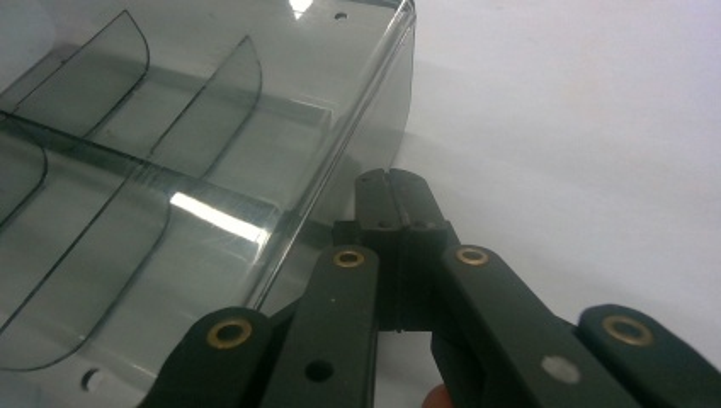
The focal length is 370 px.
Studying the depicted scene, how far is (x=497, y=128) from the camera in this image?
139mm

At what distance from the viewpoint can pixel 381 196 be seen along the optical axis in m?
0.093

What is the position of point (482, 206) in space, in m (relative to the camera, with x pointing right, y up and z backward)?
(0.040, -0.001, -0.123)

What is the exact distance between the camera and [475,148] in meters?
0.135

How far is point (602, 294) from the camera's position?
4.12 inches

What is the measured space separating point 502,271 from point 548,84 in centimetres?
11.2

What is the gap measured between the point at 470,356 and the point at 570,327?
1.7cm

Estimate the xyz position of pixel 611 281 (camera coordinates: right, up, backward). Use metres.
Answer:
(0.073, -0.023, -0.107)

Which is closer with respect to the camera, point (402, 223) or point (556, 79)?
point (402, 223)

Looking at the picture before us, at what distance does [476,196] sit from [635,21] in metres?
0.119

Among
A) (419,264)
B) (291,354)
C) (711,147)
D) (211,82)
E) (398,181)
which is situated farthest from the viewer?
(211,82)

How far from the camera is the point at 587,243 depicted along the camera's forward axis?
0.370 feet

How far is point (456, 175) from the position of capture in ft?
0.425

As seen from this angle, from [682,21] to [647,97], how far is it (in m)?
0.052

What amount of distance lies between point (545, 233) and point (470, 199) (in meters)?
0.025

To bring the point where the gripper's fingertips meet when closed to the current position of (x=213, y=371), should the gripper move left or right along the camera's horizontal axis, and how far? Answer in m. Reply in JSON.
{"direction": "left", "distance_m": 0.029}

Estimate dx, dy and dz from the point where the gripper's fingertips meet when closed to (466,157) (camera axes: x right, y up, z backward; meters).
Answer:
(0.030, 0.023, -0.021)

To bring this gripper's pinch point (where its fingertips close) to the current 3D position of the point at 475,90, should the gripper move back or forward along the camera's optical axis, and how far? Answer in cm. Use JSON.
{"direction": "forward", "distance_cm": 3.7}

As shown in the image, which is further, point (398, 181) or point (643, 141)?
point (643, 141)

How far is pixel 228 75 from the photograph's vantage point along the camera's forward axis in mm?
180

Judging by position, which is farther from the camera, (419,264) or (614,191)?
(614,191)

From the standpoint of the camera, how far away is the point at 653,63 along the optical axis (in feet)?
0.485

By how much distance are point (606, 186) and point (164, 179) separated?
0.552ft

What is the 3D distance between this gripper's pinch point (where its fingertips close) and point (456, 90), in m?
0.071

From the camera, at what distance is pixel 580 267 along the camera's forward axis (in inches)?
4.31

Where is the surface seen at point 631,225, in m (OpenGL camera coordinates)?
(0.085, -0.007, -0.115)

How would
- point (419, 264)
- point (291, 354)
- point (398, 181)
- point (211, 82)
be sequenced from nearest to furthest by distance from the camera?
point (291, 354), point (419, 264), point (398, 181), point (211, 82)
